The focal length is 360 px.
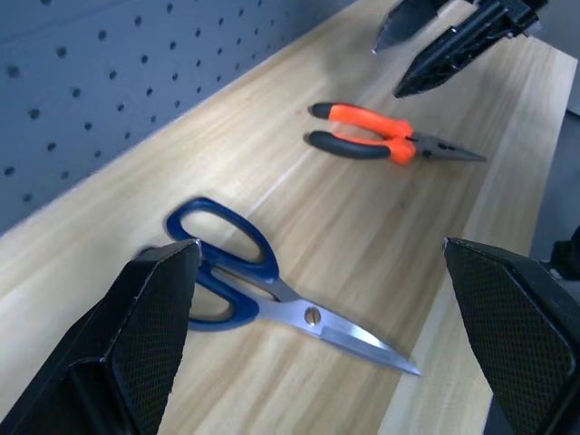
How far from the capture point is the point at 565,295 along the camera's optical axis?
68 millimetres

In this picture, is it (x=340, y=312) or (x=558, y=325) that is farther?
(x=340, y=312)

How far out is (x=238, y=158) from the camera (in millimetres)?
274

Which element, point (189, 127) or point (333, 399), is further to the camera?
point (189, 127)

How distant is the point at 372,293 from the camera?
0.768 ft

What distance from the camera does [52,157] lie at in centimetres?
21.0

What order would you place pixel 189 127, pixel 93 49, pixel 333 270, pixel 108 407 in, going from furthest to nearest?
1. pixel 189 127
2. pixel 333 270
3. pixel 93 49
4. pixel 108 407

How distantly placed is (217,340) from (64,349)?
0.15m

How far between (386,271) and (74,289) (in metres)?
0.19

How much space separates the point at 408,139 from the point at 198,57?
7.24 inches

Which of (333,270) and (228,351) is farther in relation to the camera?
(333,270)

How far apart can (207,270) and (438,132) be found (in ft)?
0.83

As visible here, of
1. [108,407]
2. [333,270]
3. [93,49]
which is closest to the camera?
[108,407]

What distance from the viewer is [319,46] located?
37.8cm

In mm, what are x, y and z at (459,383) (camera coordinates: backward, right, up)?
(-212, 103, -99)

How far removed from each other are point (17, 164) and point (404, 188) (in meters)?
0.26

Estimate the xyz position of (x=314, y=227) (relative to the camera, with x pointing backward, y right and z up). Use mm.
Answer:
(-253, 18, -6)

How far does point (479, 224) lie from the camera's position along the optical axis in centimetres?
28.4

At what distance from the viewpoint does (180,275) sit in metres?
0.09

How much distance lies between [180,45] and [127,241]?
0.14m

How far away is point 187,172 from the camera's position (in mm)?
257

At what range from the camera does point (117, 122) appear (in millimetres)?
237

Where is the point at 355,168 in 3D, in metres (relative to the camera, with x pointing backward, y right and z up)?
(-0.292, 0.054, 0.042)
